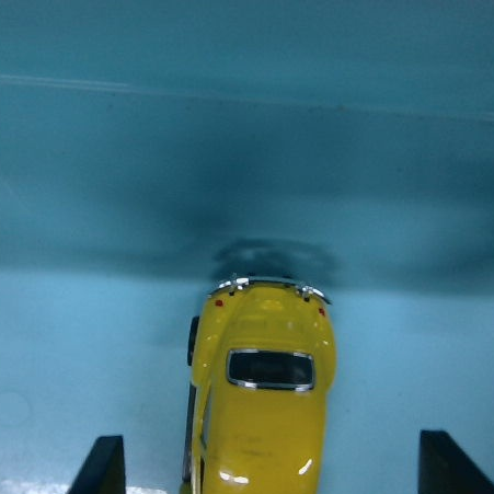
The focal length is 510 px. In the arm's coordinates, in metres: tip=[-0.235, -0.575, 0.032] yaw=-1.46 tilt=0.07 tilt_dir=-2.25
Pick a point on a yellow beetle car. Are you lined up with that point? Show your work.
Yellow beetle car: pixel (256, 427)
Going straight down, the gripper lands at: (269, 449)
Error right in the picture: about -0.005 m
Error up in the picture: about 0.017 m
Picture right, in the arm's axes = (cos(yaw), sin(yaw)) = (cos(-1.46), sin(-1.46)) = (0.111, -0.994)
Picture up, in the arm's axes = (-sin(yaw), cos(yaw)) = (0.994, 0.111)
Move = error right * picture right + error up * picture up = -0.005 * (0.111, -0.994) + 0.017 * (0.994, 0.111) = (0.016, 0.007) m
Goal = tip + move = (-0.235, -0.575) + (0.016, 0.007) = (-0.219, -0.568) m
Length of the move = sqrt(0.016^2 + 0.007^2) = 0.017 m
Lined up (within 0.02 m)? 0.017 < 0.02, so yes
